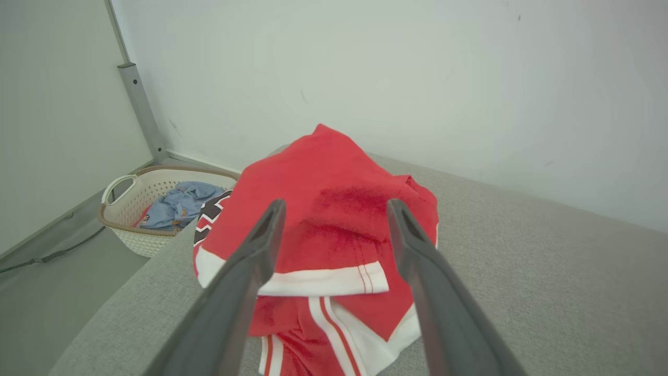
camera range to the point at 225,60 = 24.3 inches
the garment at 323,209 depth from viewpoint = 7.4 inches
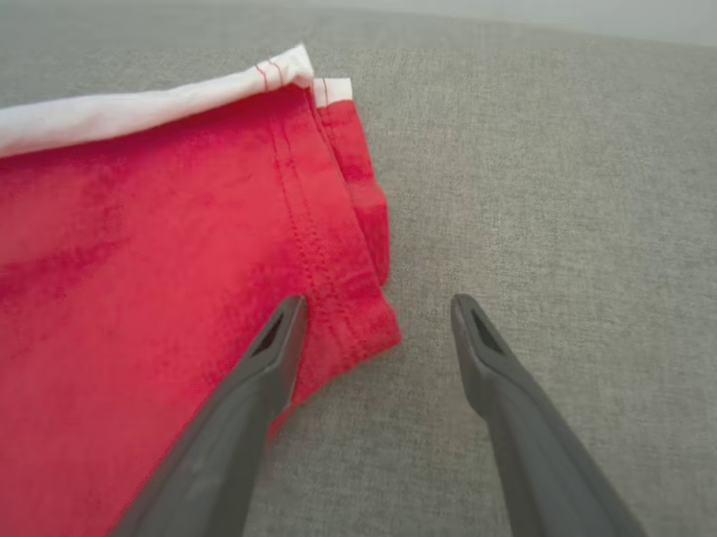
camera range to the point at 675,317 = 4.4 inches
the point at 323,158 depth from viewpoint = 4.8 inches
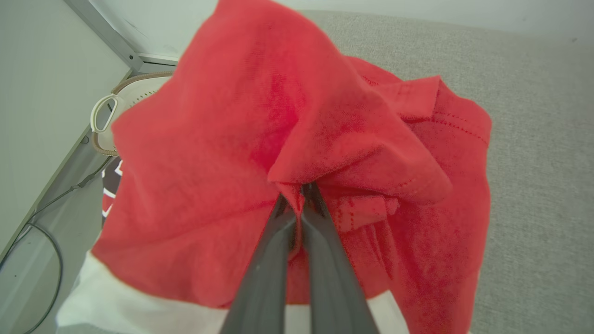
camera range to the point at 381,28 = 9.7 inches
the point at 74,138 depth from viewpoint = 24.0 inches
